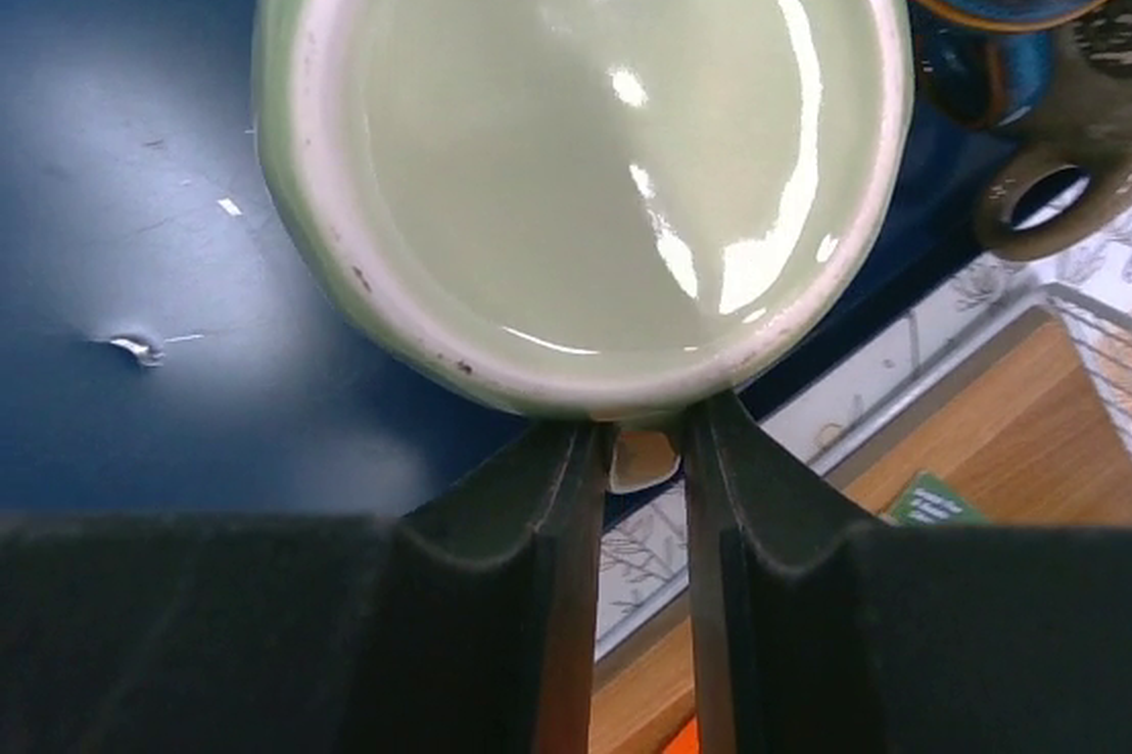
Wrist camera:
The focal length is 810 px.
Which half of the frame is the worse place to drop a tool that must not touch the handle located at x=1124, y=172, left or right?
right
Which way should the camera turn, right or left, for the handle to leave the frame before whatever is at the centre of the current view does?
left
